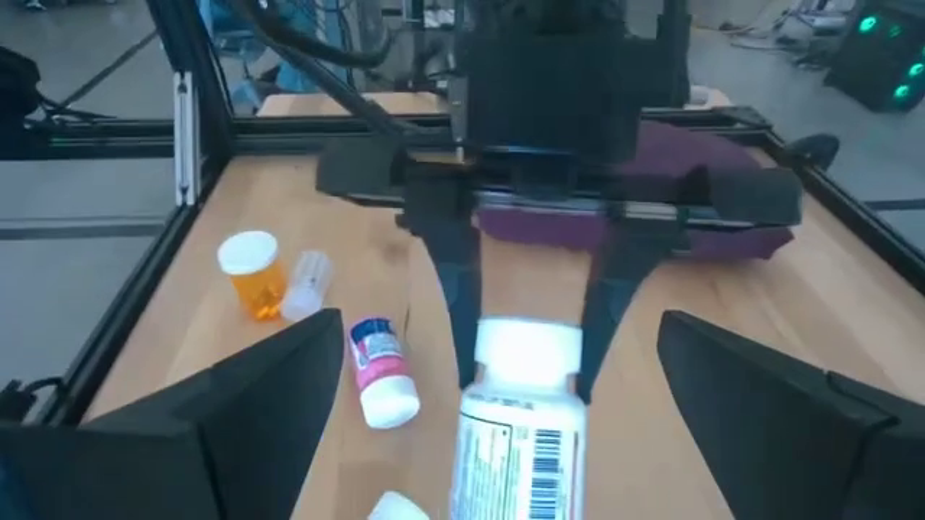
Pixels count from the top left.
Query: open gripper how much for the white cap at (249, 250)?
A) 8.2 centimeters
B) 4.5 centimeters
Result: B
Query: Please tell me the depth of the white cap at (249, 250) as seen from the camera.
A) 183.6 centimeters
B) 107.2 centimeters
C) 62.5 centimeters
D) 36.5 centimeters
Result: D
